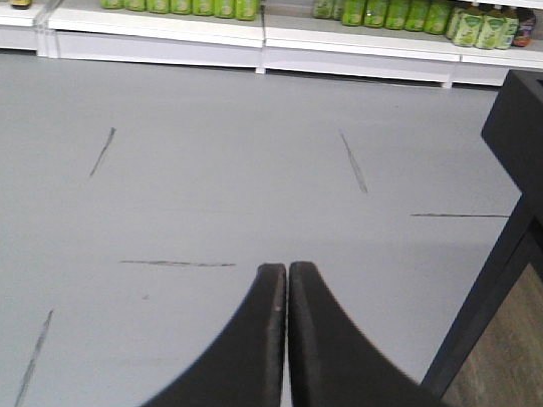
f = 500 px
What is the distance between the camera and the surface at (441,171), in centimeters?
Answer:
181.1 centimeters
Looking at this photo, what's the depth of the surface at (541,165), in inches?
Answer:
22.1 inches
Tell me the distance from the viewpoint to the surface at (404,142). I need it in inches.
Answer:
76.7 inches
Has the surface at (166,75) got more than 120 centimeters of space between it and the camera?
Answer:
yes
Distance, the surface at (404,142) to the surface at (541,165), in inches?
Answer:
55.7 inches
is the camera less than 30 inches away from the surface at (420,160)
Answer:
no
